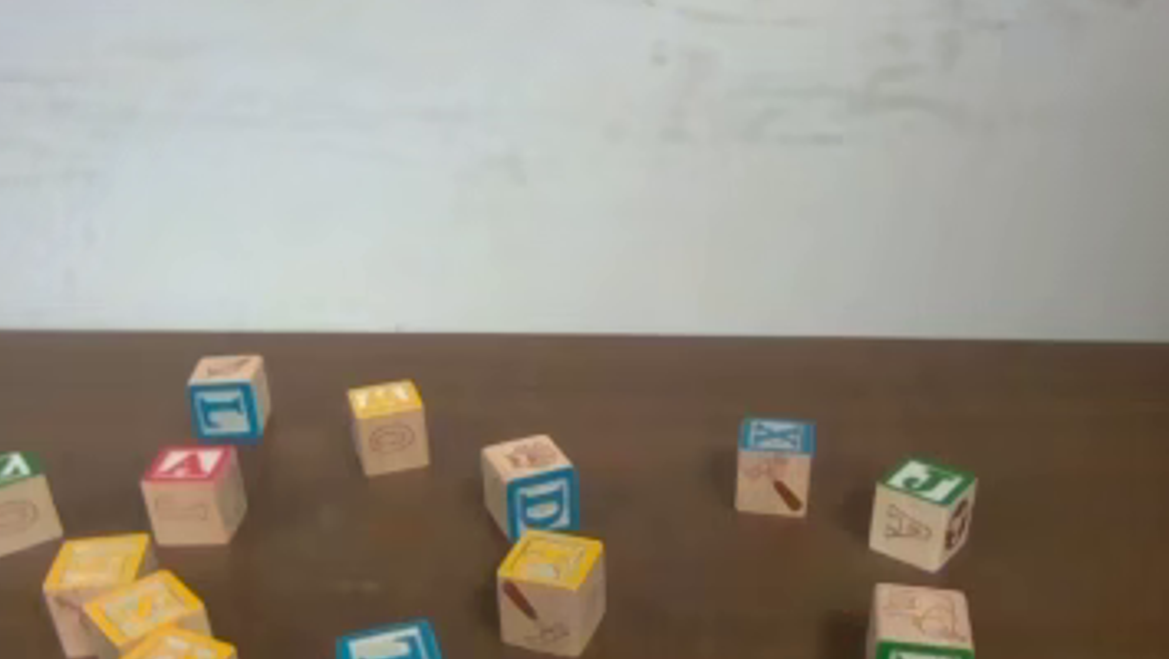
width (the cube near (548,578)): 3.6 centimeters
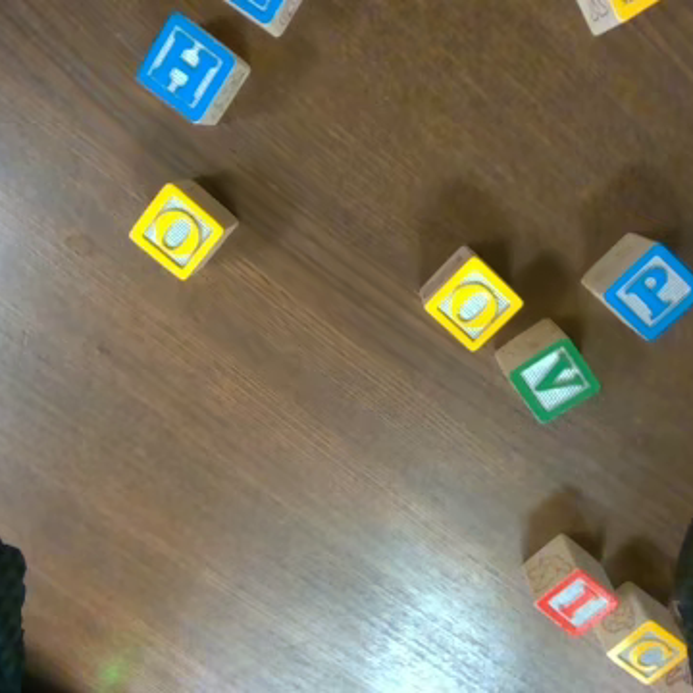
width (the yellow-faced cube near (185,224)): 3.3 centimeters
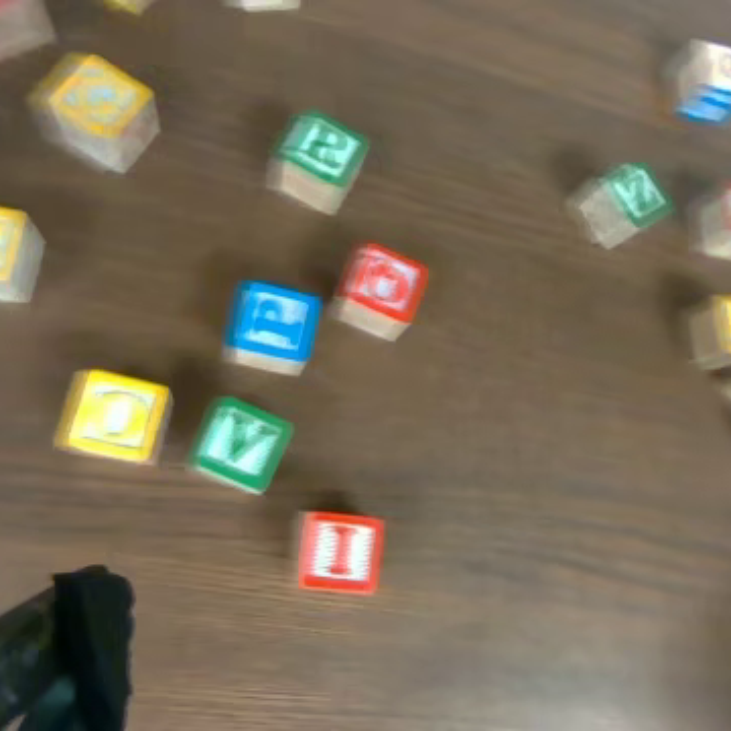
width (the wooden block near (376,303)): 3.5 centimeters
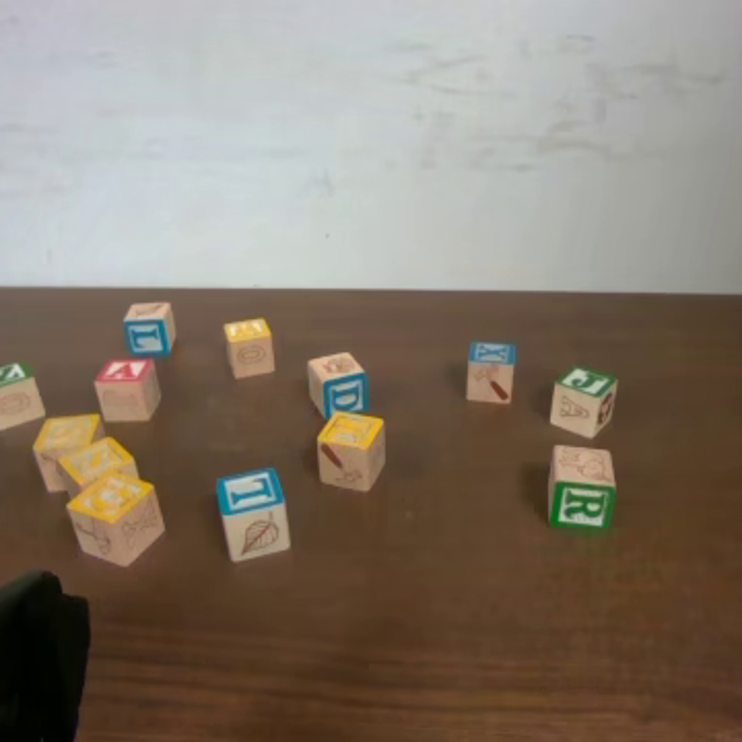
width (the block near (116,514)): 4.0 centimeters
